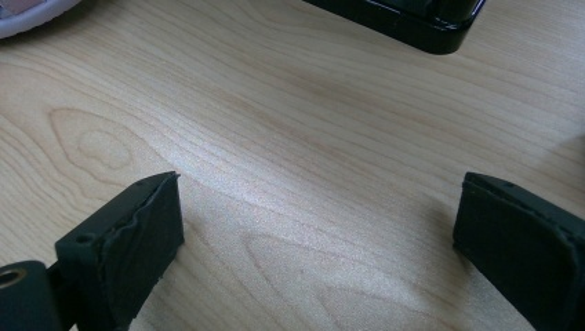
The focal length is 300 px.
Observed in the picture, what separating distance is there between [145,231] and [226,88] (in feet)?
0.246

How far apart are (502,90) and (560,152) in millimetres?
32

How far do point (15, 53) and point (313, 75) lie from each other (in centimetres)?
13.7

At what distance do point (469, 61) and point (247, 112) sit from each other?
10.1 cm

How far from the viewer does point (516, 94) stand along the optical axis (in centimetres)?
12.4

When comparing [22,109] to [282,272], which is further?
[22,109]

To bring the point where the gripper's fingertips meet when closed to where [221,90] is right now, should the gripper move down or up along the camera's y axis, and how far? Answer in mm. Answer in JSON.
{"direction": "up", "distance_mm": 40}

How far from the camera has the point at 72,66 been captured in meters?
0.133

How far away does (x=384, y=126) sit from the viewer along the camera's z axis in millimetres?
117

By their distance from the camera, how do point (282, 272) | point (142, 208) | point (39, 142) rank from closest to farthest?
point (142, 208)
point (282, 272)
point (39, 142)

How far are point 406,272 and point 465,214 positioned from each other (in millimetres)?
25

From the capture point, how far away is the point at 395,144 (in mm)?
113

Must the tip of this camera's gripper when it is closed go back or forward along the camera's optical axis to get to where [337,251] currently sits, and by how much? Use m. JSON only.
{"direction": "back", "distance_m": 0.017}

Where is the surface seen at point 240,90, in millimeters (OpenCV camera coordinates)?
(-21, -32, 126)

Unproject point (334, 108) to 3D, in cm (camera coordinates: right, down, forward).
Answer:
(1.8, -2.4, 12.1)

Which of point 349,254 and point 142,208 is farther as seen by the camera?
point 349,254

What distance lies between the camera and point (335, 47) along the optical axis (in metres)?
0.137

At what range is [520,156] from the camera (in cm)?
11.1

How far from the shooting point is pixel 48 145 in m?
0.114

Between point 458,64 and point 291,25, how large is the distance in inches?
3.09

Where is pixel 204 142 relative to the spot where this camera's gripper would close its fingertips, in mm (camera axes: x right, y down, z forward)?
(-42, -17, 2)

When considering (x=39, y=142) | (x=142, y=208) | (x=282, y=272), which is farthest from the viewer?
(x=39, y=142)

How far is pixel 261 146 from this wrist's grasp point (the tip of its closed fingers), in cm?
2.6

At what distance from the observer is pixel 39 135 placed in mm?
116

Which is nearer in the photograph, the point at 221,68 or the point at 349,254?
the point at 349,254

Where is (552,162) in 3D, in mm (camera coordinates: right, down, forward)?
(96, -2, 110)

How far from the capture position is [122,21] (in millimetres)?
146
